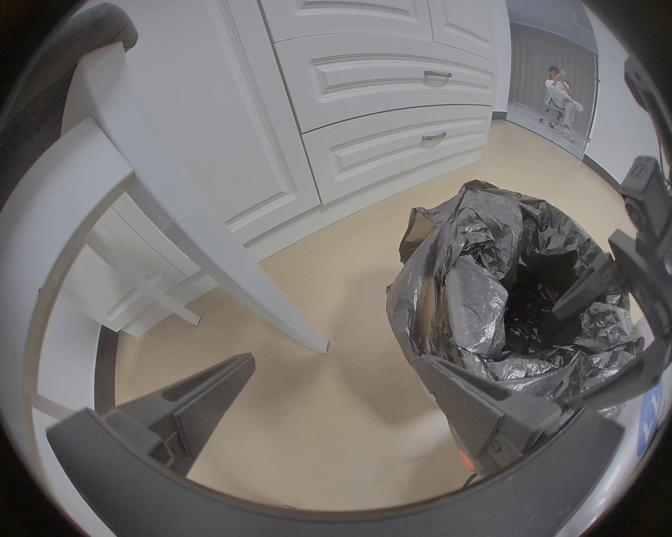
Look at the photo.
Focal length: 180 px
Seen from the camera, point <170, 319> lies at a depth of 44 centimeters.
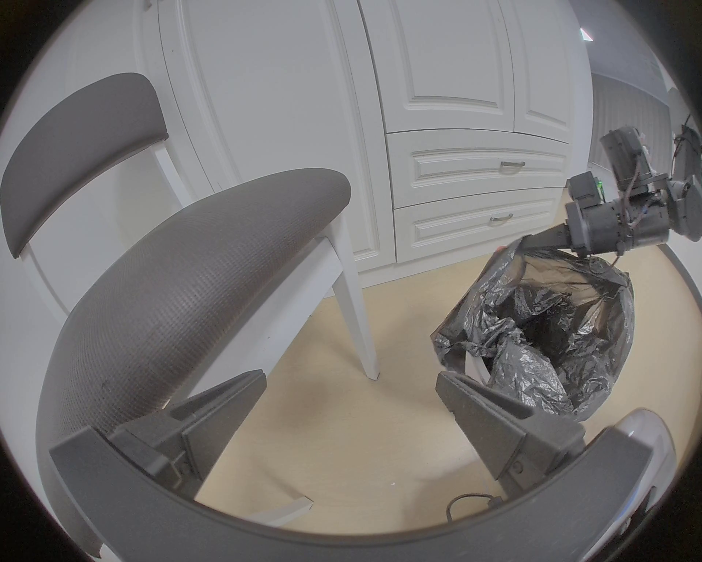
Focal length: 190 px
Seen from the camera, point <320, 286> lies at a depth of 16 centimeters.
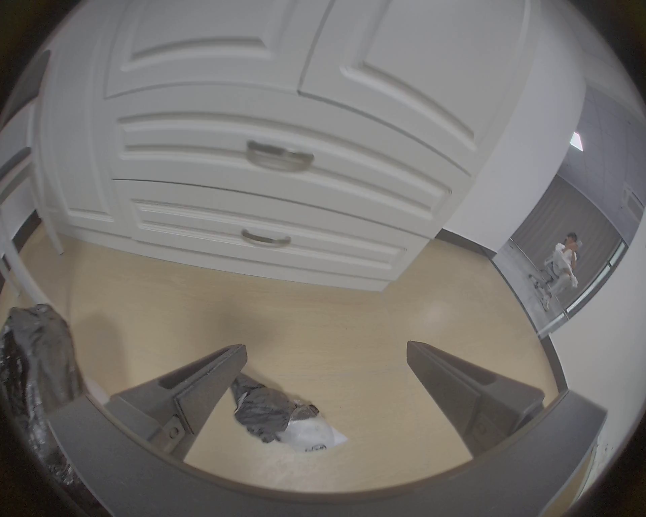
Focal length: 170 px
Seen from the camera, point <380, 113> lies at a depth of 22 centimeters.
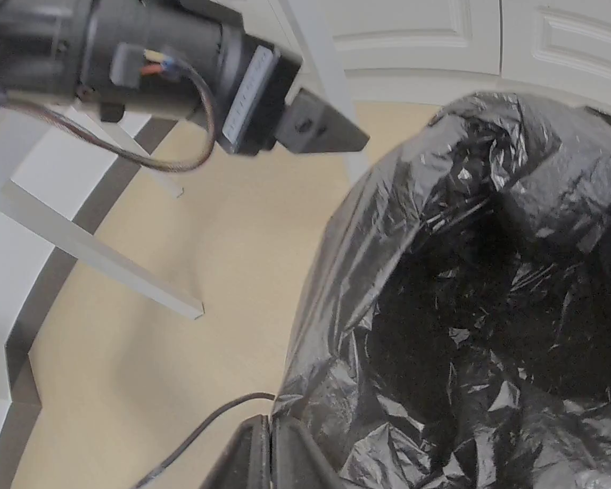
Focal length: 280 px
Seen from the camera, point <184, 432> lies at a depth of 34 centimeters.
